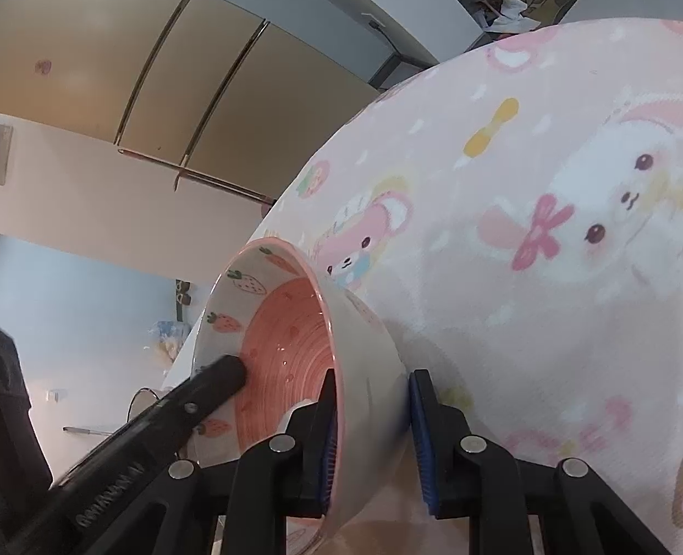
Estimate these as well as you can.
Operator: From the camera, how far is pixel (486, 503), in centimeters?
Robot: Around 5.1 cm.
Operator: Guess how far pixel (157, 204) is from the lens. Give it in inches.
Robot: Around 58.8 in.
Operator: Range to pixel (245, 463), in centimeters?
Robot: Around 6.9 cm.
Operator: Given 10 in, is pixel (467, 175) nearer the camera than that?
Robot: Yep.
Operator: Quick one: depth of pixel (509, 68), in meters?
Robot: Around 0.125 m.
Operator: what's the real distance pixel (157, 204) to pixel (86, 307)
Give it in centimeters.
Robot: Around 186.7 cm.
